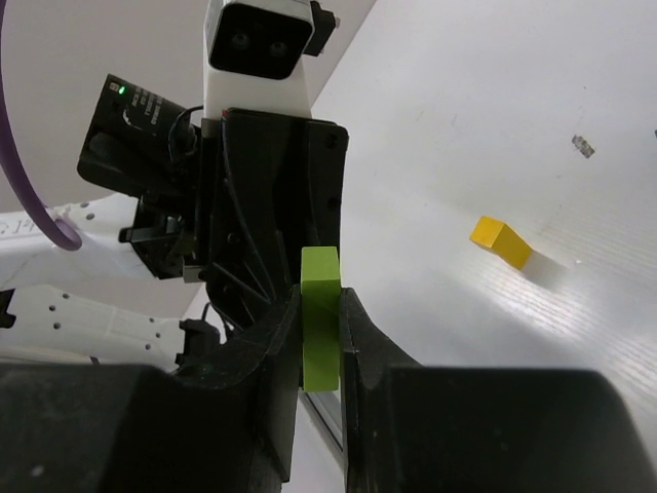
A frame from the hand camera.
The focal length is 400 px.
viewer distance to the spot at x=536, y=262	0.39 m
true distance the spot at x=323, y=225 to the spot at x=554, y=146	0.33 m
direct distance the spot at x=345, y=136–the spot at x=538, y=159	0.30 m
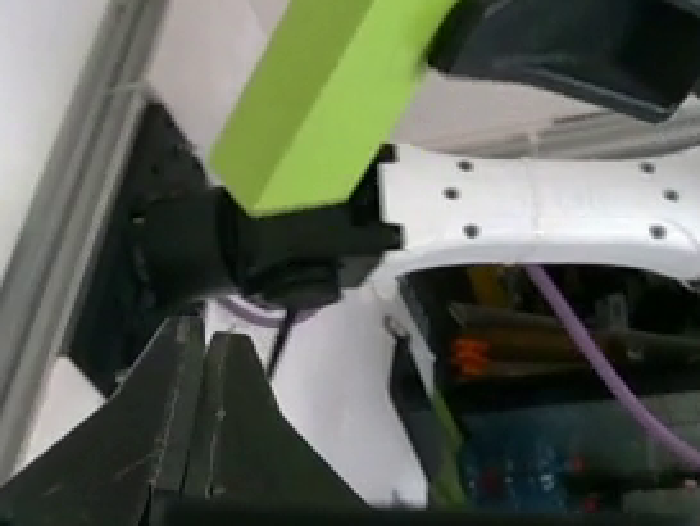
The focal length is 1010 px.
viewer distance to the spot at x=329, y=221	0.51 m
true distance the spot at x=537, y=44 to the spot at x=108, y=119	0.43 m
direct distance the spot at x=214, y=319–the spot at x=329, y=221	0.17 m
